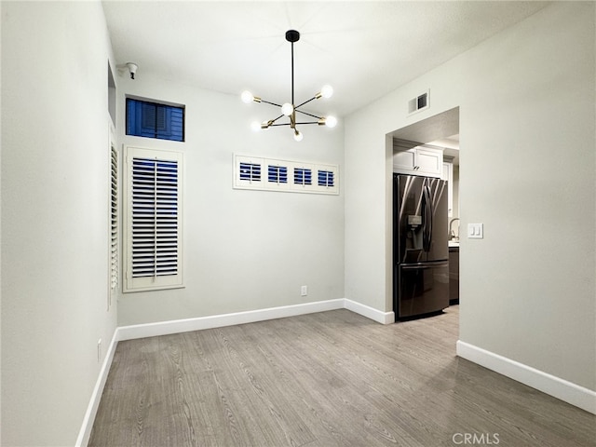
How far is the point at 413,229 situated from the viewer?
3859 millimetres

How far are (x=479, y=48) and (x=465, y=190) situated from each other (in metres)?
1.24

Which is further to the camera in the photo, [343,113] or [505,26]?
[343,113]

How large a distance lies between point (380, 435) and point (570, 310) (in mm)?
1555

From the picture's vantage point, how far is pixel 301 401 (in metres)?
2.05

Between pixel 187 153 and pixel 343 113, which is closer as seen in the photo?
pixel 187 153

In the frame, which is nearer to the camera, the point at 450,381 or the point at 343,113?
the point at 450,381

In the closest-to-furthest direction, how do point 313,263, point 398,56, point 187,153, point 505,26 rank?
point 505,26
point 398,56
point 187,153
point 313,263

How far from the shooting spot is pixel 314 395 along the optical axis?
84.0 inches

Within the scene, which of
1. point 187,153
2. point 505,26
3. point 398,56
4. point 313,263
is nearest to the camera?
point 505,26

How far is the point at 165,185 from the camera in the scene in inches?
129

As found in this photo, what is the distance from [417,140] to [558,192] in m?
2.03

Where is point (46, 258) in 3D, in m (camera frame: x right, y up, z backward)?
(-0.93, -0.13, -1.11)

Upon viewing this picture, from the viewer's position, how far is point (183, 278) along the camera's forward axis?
3361mm

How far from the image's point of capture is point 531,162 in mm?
2262

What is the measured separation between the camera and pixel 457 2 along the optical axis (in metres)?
2.16

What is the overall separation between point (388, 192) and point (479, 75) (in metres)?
1.48

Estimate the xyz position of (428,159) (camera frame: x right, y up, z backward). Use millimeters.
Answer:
(1852, 903, -4227)

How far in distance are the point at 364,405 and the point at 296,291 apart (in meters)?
2.12

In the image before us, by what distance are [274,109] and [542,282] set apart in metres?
3.34

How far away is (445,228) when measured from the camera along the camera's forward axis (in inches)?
163

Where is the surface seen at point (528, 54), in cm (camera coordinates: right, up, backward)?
(176, 129, -228)

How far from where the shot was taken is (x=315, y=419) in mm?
1864
